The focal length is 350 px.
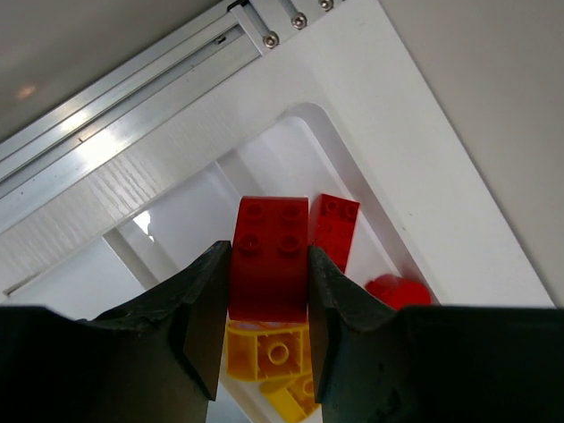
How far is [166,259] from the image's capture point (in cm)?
24.2

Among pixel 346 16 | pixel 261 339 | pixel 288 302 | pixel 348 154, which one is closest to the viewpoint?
pixel 288 302

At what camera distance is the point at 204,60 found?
0.262 metres

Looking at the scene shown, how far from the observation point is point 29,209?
231mm

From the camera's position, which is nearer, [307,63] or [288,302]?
[288,302]

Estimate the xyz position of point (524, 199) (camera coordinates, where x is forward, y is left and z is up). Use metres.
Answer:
(0.293, -0.204, 0.010)

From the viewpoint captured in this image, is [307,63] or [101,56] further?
[307,63]

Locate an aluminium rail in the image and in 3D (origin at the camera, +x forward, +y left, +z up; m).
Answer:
(130,94), at (0.246, 0.107, 0.083)

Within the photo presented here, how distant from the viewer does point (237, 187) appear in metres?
0.254

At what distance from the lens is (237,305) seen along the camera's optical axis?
139mm

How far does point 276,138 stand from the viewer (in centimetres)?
26.2

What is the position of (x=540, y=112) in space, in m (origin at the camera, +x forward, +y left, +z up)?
(0.233, -0.174, 0.067)

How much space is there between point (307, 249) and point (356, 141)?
0.168m

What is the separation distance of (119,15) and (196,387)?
20.9 cm

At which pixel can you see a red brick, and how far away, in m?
[269, 264], 0.136 m

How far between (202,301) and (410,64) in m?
0.281

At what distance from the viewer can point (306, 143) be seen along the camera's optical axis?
0.878 feet

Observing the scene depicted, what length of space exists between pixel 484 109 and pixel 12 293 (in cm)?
34.3

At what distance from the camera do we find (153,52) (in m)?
0.250
